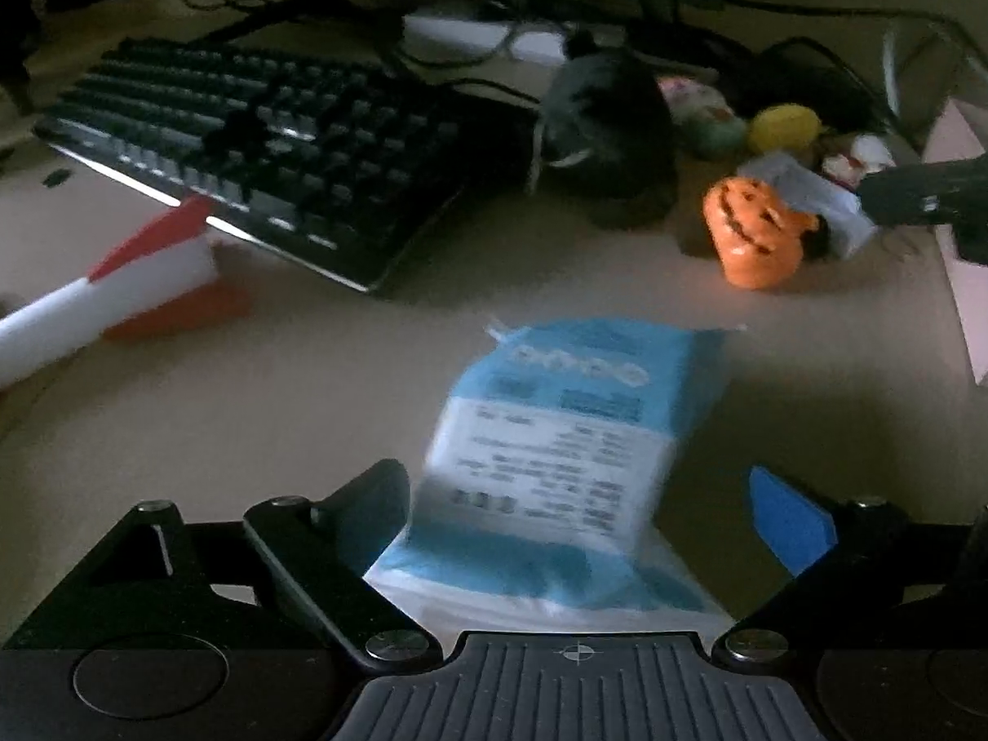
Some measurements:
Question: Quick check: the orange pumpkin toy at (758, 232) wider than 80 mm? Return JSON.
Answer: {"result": false}

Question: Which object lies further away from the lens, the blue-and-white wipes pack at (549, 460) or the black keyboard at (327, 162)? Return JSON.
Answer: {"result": "black keyboard"}

